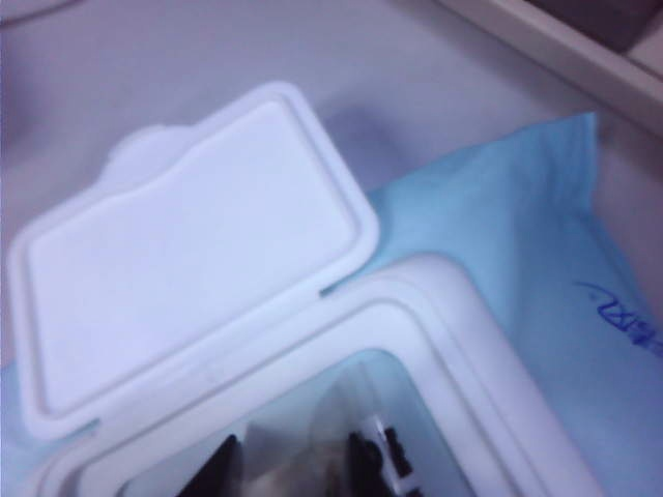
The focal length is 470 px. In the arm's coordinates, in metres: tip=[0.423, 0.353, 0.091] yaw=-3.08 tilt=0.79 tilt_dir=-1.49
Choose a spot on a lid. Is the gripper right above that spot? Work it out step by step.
Lid: pixel (224, 217)
Spot straight below the gripper: (296, 426)
Gap right in the picture ≈ -0.022 m
Gap up in the picture ≈ 0.049 m
Picture right, in the arm's axes = (cos(yaw), sin(yaw)) = (cos(-3.08), sin(-3.08)) = (-0.998, -0.062)
Picture up, in the arm's axes = (-sin(yaw), cos(yaw)) = (0.062, -0.998)
Move = gap right × picture right + gap up × picture up = -0.022 × (-0.998, -0.062) + 0.049 × (0.062, -0.998) = (0.025, -0.048) m
New position = tip + move = (0.423, 0.353) + (0.025, -0.048) = (0.448, 0.305) m
Distance to move = √(0.025² + (-0.048)²) = 0.054 m
Lined up (within 0.02 m)? 0.054 ≥ 0.02, so no
